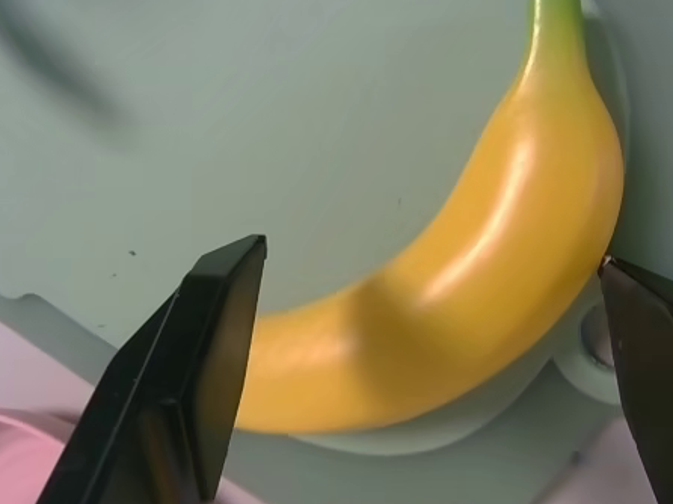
<question>I need to know if the spot at pixel column 441, row 94 is closer than 76 millimeters to the camera. True or false?</question>
<answer>false</answer>
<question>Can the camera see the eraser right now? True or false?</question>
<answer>false</answer>
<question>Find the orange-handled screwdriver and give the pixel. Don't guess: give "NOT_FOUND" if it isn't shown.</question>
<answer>NOT_FOUND</answer>
<question>At which pixel can you see a banana, and how far away, in mm? Don't guess: give "NOT_FOUND" if it isn't shown.</question>
<answer>column 491, row 263, 135 millimeters</answer>
